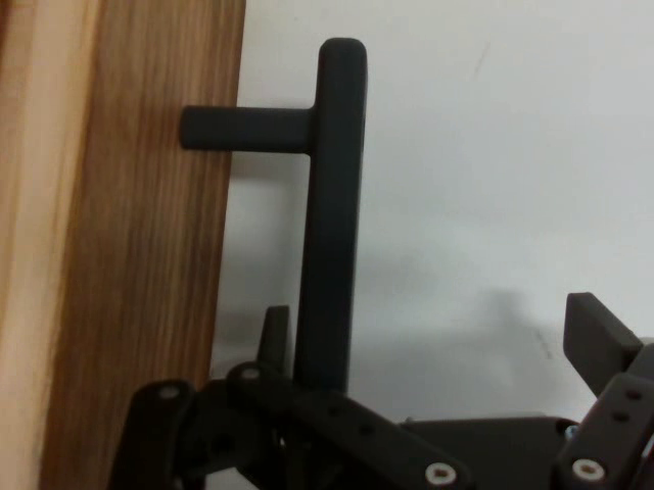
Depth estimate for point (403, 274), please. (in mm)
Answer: around 233 mm
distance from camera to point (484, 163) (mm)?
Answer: around 237 mm
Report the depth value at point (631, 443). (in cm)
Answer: around 9.8 cm
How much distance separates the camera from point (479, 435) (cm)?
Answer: around 11.3 cm
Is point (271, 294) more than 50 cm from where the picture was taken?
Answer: no
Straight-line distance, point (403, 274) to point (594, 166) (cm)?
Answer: around 8.1 cm
